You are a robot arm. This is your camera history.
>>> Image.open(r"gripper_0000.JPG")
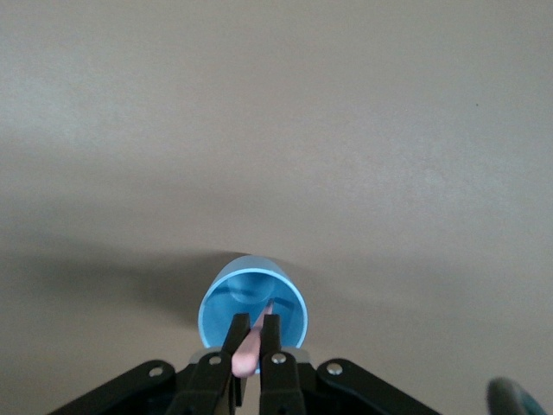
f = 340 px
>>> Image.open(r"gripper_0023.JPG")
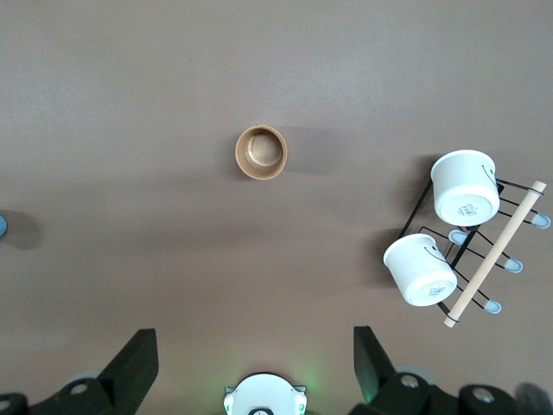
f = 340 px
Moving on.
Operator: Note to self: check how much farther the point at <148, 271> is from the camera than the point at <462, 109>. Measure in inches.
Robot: 3.9 in
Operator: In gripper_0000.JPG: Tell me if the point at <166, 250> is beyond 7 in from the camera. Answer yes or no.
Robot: yes
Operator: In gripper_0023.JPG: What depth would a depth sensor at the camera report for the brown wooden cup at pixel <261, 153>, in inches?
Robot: 24.0 in
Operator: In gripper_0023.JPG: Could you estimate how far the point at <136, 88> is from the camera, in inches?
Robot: 23.6 in
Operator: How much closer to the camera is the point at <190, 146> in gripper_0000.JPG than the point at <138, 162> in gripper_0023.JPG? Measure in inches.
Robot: 12.1 in
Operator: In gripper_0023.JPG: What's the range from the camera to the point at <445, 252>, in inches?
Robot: 26.0 in
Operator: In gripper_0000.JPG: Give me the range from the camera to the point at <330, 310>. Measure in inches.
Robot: 14.0 in
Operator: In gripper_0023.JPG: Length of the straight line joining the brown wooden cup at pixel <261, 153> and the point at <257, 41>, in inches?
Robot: 7.5 in
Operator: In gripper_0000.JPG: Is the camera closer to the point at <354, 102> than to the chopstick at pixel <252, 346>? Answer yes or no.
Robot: no
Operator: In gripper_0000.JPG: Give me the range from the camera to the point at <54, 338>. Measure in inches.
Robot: 13.1 in
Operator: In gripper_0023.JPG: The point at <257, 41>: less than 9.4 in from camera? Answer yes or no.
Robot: no
